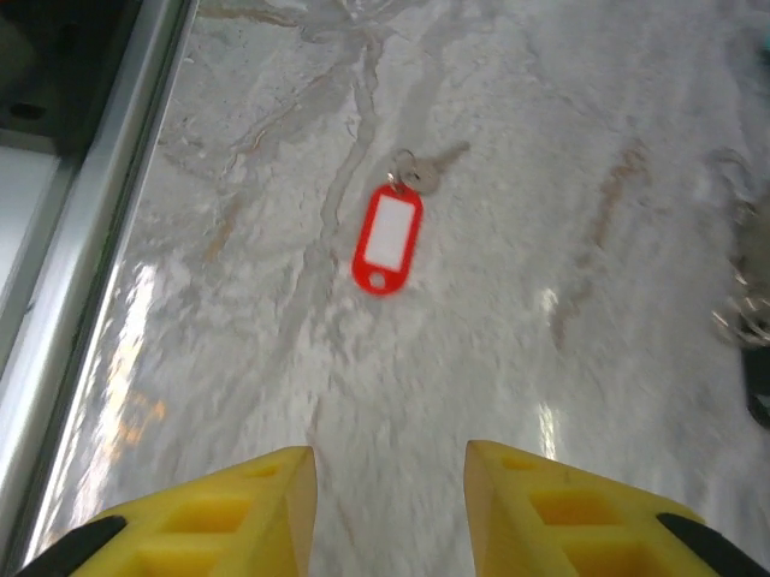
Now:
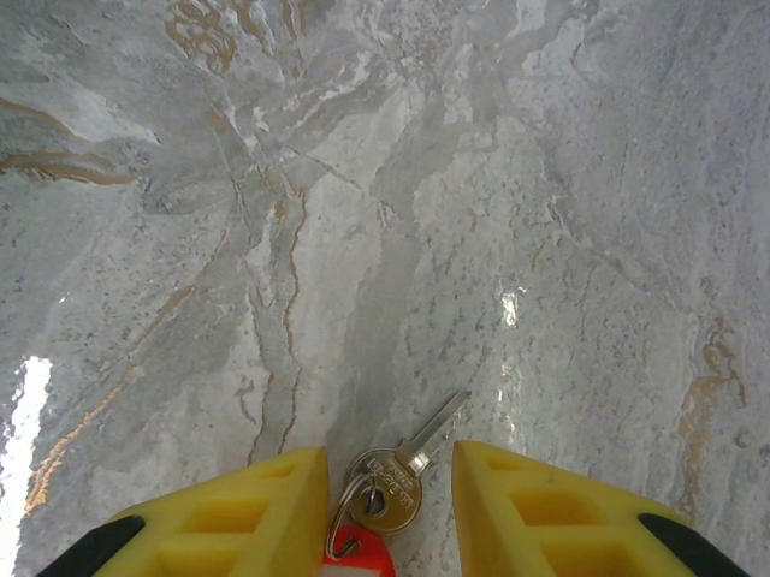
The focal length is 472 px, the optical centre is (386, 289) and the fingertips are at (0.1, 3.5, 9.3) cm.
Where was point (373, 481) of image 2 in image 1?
[414, 169]
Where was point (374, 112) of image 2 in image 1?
[422, 7]
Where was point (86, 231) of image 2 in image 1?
[274, 45]
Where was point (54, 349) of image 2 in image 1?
[261, 91]
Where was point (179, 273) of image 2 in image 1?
[318, 68]
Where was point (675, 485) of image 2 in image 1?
[594, 215]
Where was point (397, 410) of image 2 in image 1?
[427, 145]
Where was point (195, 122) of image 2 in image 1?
[326, 3]
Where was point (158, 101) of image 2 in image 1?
out of view
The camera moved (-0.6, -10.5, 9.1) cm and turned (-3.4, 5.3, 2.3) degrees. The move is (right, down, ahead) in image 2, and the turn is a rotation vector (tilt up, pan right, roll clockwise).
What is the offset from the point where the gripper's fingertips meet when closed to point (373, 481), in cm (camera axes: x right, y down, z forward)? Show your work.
Match in image 1: (414, 169)
Lens distortion: small
Corrected for the turn = (414, 169) rotated by (3.4, -5.3, -2.3) degrees = (365, 139)
Parallax in y = 139 − 481 = -342 px
Pixels from centre = 139 − 289 = -150 px
Depth = (focal length × move down − pixels from centre × move ahead) / parallax = (472 × (-10.5) − (-150) × 9.1) / (-342) = (-4956 − (-1365)) / (-342) = -3591 / (-342) = 10.5 cm
Right of the camera = (x − centre x) × depth / focal length = (373 − 386) × 10.5 / 472 = -0.3 cm
Down from the camera = (y − centre y) × depth / focal length = (481 − 289) × 10.5 / 472 = 4.3 cm
From the fingertips = (right, down, depth) − fingertips = (-0.3, 4.3, 10.5) − (0.1, 3.5, 9.3) = (-0.4, 0.8, 1.2) cm
If I closed now, would that point be between the fingertips? maybe
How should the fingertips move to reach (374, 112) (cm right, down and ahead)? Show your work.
Match in image 1: (422, 7)
Lens distortion: small
Corrected for the turn = (422, 7) rotated by (3.4, -5.3, -2.3) degrees = (366, -32)
Parallax in y = -32 − 112 = -144 px
Pixels from centre = -32 − 289 = -321 px
Depth = (focal length × move down − pixels from centre × move ahead) / parallax = (472 × (-10.5) − (-321) × 9.1) / (-144) = (-4956 − (-2921.1)) / (-144) = -2034.9 / (-144) = 14.1 cm
Right of the camera = (x − centre x) × depth / focal length = (374 − 386) × 14.1 / 472 = -0.4 cm
Down from the camera = (y − centre y) × depth / focal length = (112 − 289) × 14.1 / 472 = -5.3 cm
From the fingertips = (right, down, depth) − fingertips = (-0.4, -5.3, 14.1) − (0.1, 3.5, 9.3) = (-0.5, -8.8, 4.8) cm
If I closed now, would that point be between the fingertips? no
